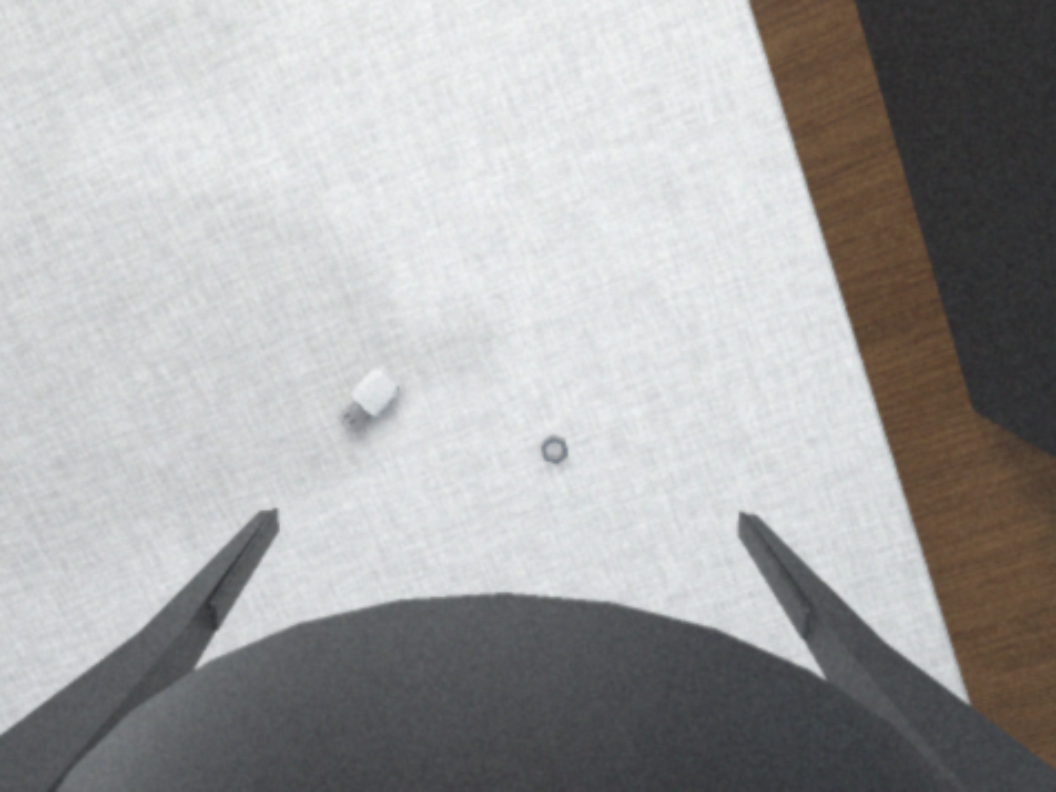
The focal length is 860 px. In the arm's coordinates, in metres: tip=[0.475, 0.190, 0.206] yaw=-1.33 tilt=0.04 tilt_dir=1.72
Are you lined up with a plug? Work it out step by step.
Plug: pixel (369, 398)
Where the gripper would land: (528, 304)
Error right in the image ≈ -0.080 m
Error up in the image ≈ -0.045 m
Image right, in the arm's axes = (cos(yaw), sin(yaw)) = (cos(-1.33), sin(-1.33)) = (0.238, -0.971)
Image up, in the arm's axes = (-sin(yaw), cos(yaw)) = (0.971, 0.238)
Move = error right · image right + error up · image up = -0.080 · (0.238, -0.971) + (-0.045) · (0.971, 0.238) = (-0.063, 0.067) m
New position = tip + move = (0.475, 0.190) + (-0.063, 0.067) = (0.412, 0.257) m
Distance to move = √((-0.063)² + 0.067²) = 0.092 m
Lined up (within 0.02 m)? 0.092 ≥ 0.02, so no
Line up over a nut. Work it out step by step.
Nut: pixel (553, 440)
Where the gripper would land: (528, 304)
Error right in the image ≈ 0.012 m
Error up in the image ≈ -0.068 m
Image right, in the arm's axes = (cos(yaw), sin(yaw)) = (cos(-1.33), sin(-1.33)) = (0.238, -0.971)
Image up, in the arm's axes = (-sin(yaw), cos(yaw)) = (0.971, 0.238)
Move = error right · image right + error up · image up = 0.012 · (0.238, -0.971) + (-0.068) · (0.971, 0.238) = (-0.063, -0.028) m
New position = tip + move = (0.475, 0.190) + (-0.063, -0.028) = (0.412, 0.162) m
Distance to move = √((-0.063)² + (-0.028)²) = 0.069 m
Lined up already (within 0.02 m)? 0.069 ≥ 0.02, so no
